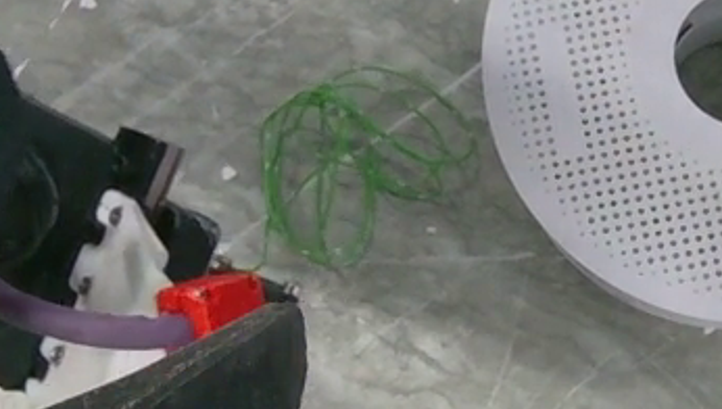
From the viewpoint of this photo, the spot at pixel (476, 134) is 408 millimeters away.
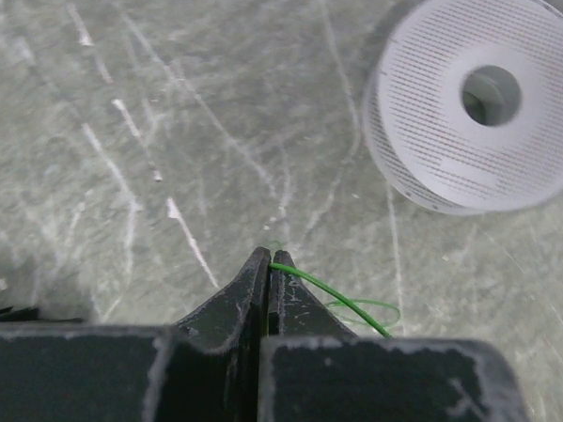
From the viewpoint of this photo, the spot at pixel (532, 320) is 396 millimeters away.
